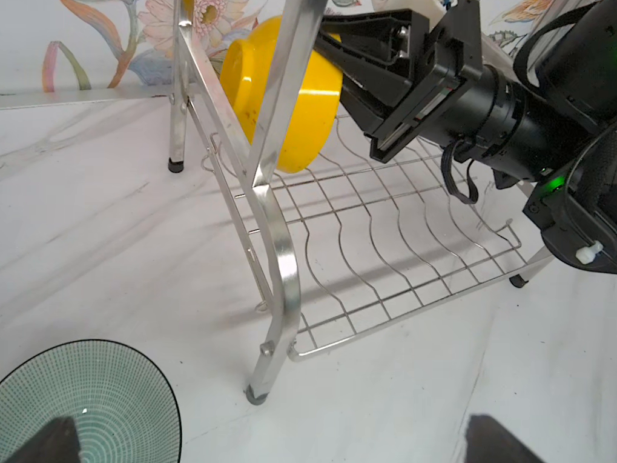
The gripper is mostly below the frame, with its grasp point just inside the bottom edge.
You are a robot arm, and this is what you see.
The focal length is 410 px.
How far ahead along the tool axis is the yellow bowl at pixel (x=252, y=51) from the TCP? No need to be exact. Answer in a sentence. The along-axis distance from the fingertips to the yellow bowl at pixel (x=252, y=51) works out to 229 mm.
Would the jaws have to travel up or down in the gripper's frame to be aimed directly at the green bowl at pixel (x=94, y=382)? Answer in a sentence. In the gripper frame, the vertical direction toward the green bowl at pixel (x=94, y=382) is down.
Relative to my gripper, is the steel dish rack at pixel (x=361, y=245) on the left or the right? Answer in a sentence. With respect to the fingers, the steel dish rack at pixel (x=361, y=245) is located on the right.
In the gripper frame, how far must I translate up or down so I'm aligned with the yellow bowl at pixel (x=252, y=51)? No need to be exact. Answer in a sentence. Looking through the wrist camera, the vertical separation between the gripper's forward line and the yellow bowl at pixel (x=252, y=51) is 53 mm up.
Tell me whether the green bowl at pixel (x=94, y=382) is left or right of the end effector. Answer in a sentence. Relative to my fingers, the green bowl at pixel (x=94, y=382) is on my left.
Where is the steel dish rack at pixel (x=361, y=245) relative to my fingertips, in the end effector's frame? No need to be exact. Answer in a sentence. The hand-frame displacement from the fingertips to the steel dish rack at pixel (x=361, y=245) is 96 mm right, 134 mm down and 300 mm forward.
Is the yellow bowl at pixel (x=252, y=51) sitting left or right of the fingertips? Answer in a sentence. To line up with the yellow bowl at pixel (x=252, y=51), the gripper must shift left.
